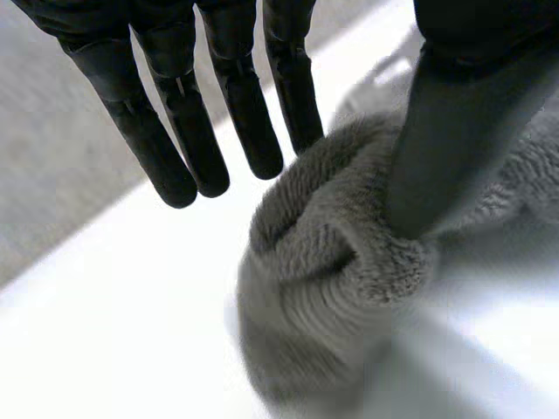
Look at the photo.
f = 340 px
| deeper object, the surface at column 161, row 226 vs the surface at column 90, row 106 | the surface at column 90, row 106 |
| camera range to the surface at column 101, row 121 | 618 millimetres |
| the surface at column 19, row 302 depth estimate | 532 millimetres |
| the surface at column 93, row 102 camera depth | 605 millimetres |
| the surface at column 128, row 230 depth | 533 millimetres |
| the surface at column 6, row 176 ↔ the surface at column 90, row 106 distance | 183 millimetres |
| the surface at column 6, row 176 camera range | 575 millimetres |
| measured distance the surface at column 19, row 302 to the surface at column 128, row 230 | 206 millimetres |
